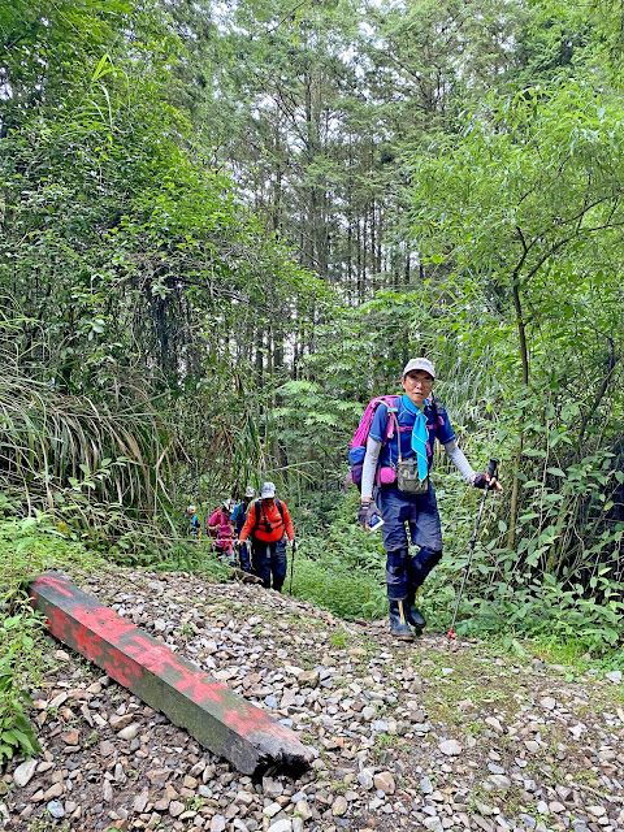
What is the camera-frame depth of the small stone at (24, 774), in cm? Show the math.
Opposite edges: (34, 759), (15, 785)
Real span across the view ≈ 13.2 cm
Span in pixels = √((34 - 15)² + (785 - 759)²) = 32 px
Focal length ≈ 510 px
Depth = focal length · real span / span in pixels = 510 · 13.2 / 32 = 210.4 cm
